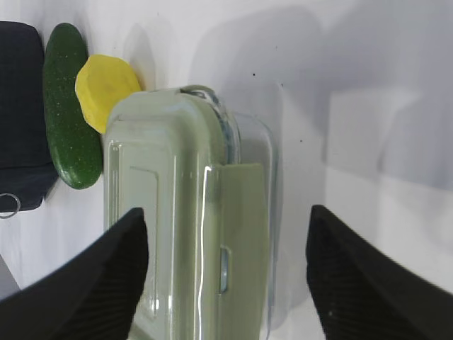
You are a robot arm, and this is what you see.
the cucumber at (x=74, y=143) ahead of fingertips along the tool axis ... 210 millimetres
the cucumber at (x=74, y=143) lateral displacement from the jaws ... left: 138 millimetres
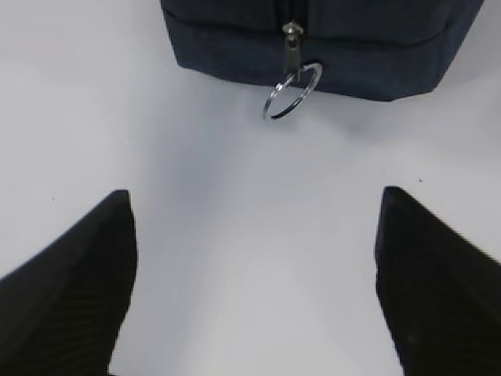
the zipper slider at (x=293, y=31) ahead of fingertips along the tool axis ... 63 millimetres
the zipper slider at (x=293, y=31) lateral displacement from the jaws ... right: 15 millimetres
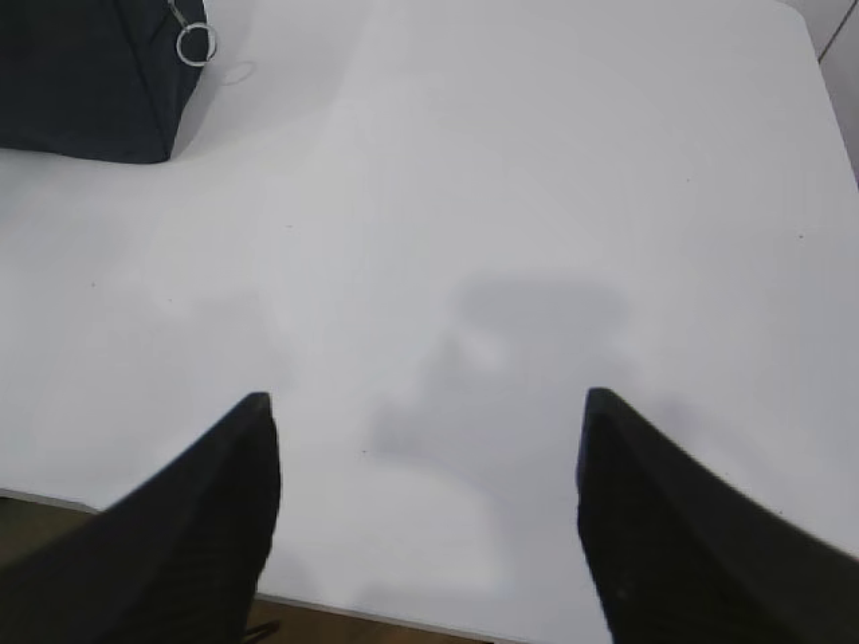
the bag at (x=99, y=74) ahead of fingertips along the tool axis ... 319 millimetres
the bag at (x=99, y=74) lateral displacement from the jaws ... left: 187 millimetres
